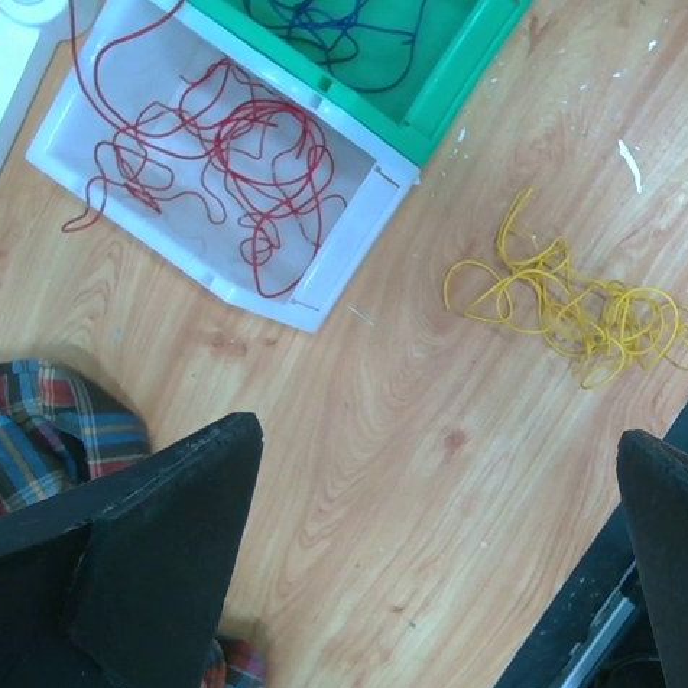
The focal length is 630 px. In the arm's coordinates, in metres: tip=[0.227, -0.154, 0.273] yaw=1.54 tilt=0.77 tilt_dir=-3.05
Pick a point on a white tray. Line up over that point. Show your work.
White tray: at (292, 297)
Where the gripper would land: (487, 339)
Error right in the image: about -0.114 m
Error up in the image: about 0.026 m
Image right, in the arm's axes = (cos(yaw), sin(yaw)) = (cos(1.54), sin(1.54)) = (0.031, 1.000)
Image up, in the arm's axes = (-sin(yaw), cos(yaw)) = (-1.000, 0.031)
Move = error right * image right + error up * image up = -0.114 * (0.031, 1.000) + 0.026 * (-1.000, 0.031) = (-0.030, -0.113) m
New position = tip + move = (0.227, -0.154) + (-0.030, -0.113) = (0.197, -0.267) m
Length of the move = sqrt((-0.030)^2 + (-0.113)^2) = 0.117 m
Already lined up (within 0.02 m)? 0.117 >= 0.02, so no
